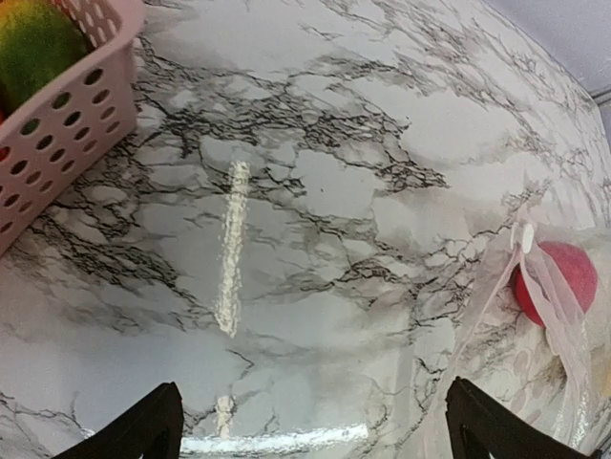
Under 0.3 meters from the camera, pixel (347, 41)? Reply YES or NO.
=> YES
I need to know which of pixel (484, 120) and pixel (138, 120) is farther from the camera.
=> pixel (484, 120)
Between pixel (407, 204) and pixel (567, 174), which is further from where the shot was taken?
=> pixel (567, 174)
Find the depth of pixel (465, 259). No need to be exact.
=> 0.23 meters
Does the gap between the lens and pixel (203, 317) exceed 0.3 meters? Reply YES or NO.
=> NO
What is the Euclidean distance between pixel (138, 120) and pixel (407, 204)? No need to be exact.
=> 0.18 meters
